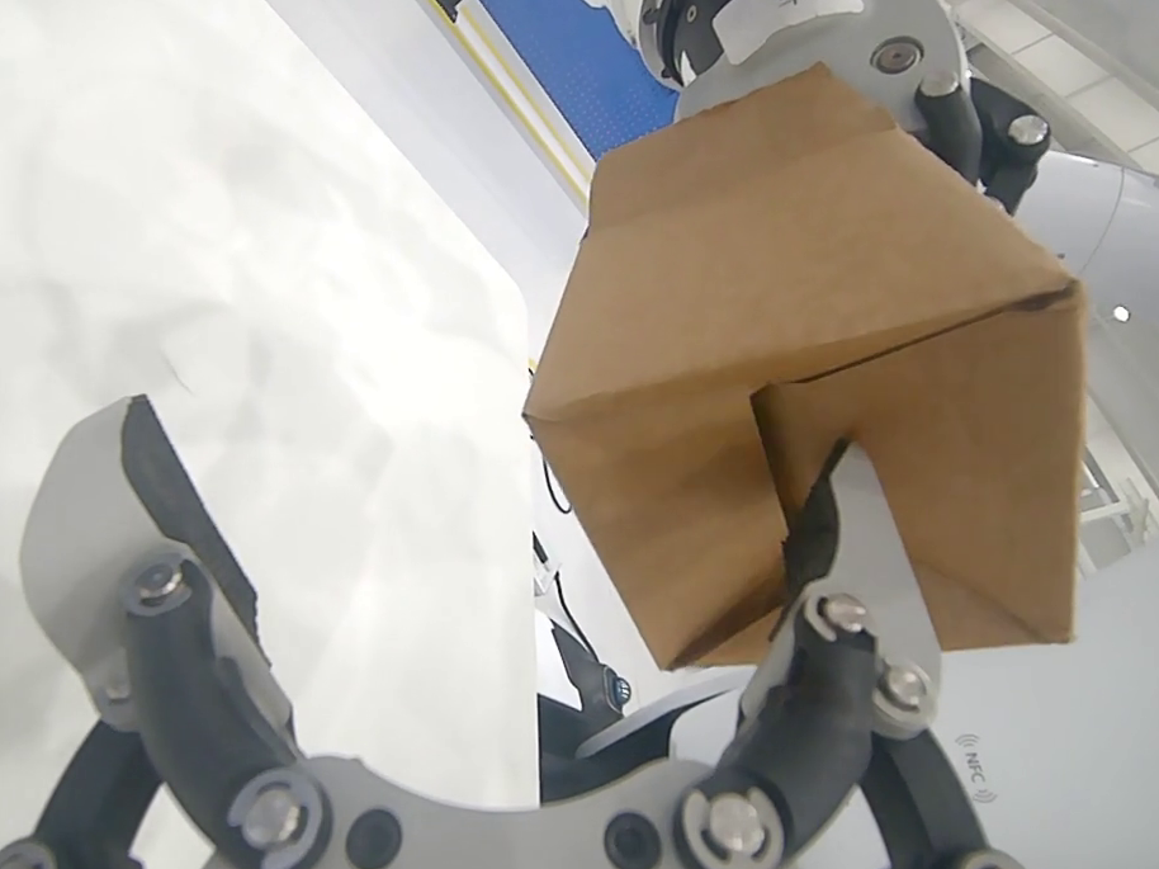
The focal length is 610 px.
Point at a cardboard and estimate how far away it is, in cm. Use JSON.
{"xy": [781, 279], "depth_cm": 10.4}
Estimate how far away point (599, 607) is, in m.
1.779
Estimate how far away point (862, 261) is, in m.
0.098
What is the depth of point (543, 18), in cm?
273.5
